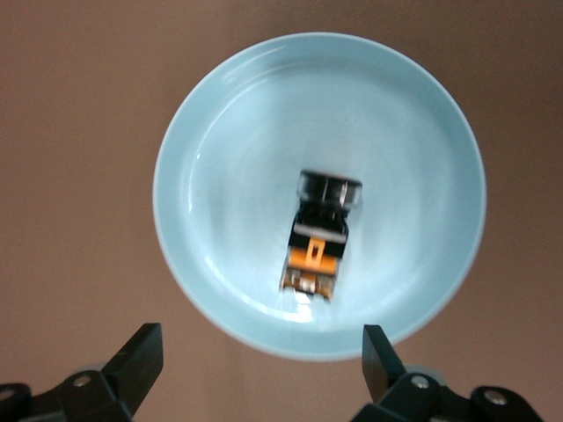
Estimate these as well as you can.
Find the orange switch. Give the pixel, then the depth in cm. 318,243, 18.0 cm
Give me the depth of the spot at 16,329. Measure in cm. 25.4
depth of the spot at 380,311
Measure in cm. 21.2
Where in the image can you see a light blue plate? 221,132
